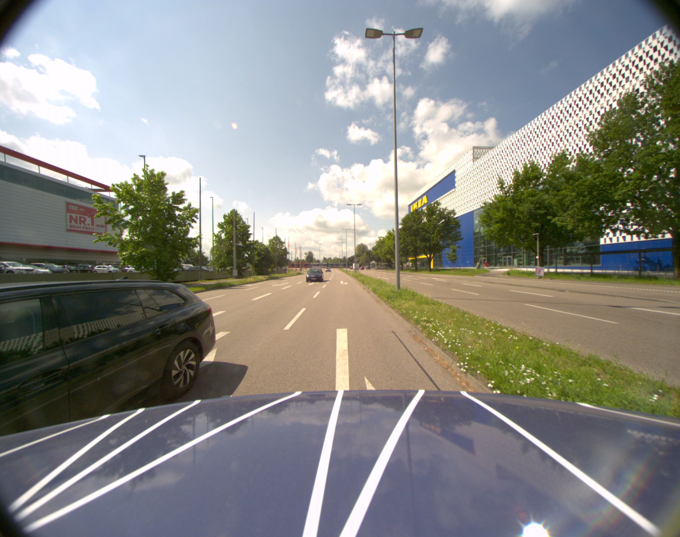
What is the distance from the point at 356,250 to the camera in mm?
40834

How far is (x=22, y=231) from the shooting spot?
56.0 m

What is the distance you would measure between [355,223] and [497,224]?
67.4 feet

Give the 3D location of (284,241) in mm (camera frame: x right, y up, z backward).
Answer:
(-15048, 7854, -62916)

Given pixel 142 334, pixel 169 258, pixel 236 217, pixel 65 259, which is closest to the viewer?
pixel 142 334

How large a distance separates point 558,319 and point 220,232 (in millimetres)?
39045

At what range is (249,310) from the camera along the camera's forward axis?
31.5 feet

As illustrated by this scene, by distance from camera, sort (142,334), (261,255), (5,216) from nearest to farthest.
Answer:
1. (142,334)
2. (261,255)
3. (5,216)

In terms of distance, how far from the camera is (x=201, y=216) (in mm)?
25883

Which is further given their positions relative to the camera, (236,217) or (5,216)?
(5,216)

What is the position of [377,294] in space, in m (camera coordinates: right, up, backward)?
(1.80, -1.17, -11.75)

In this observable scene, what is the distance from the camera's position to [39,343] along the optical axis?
66.4 inches

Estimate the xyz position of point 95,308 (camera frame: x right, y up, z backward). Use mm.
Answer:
(-2286, -345, -2221)

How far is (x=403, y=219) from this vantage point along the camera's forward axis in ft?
181

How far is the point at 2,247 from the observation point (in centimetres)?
5252

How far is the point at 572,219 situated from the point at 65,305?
34446mm

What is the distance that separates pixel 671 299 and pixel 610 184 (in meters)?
12.7

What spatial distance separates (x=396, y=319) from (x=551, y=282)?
22.5 metres

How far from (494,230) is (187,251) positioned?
33543 mm

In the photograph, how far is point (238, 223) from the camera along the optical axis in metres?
35.3

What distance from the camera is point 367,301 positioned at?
1107 centimetres

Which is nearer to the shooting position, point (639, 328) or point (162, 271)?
point (639, 328)

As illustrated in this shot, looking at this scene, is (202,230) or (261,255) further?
(261,255)
